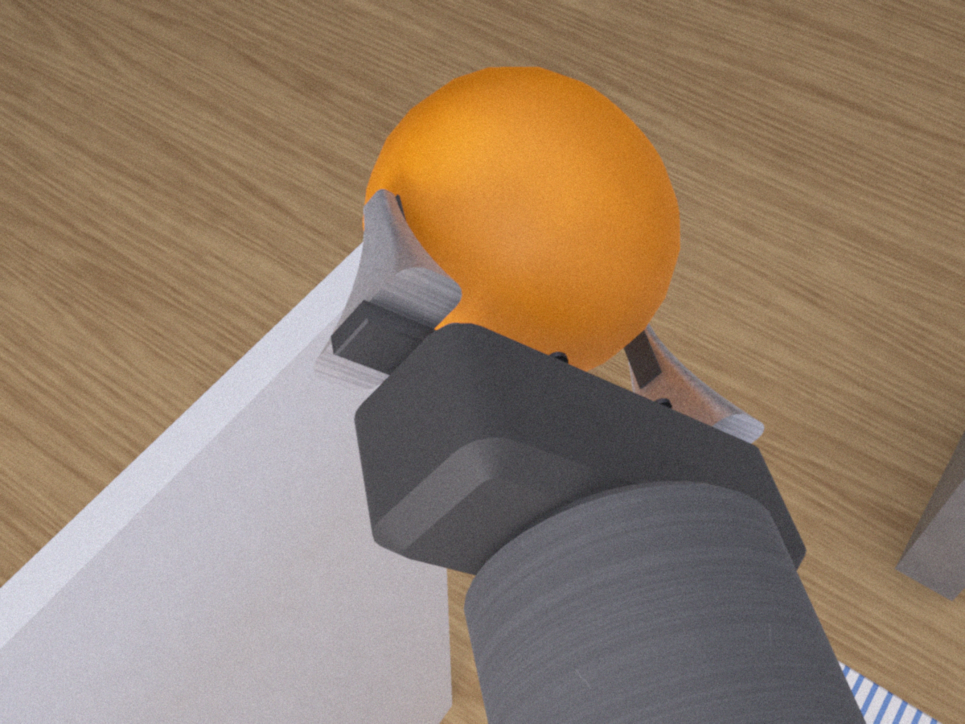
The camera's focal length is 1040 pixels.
Between the surface at 683,659 and the surface at 301,479, how much farther out is the latter?
1: 395 mm
2: 240 mm
-> 1: 395 mm
From this vantage point, how far off is the surface at 68,22?
1: 540 mm
2: 1903 mm
3: 1014 mm
-> 2: 1903 mm
Camera distance of the surface at 412,440?
1: 110 mm
2: 191 mm
-> 2: 191 mm
Compare the surface at 583,672 with the surface at 445,559: which one is closer to the camera?
1: the surface at 445,559
2: the surface at 583,672
-> 2: the surface at 583,672
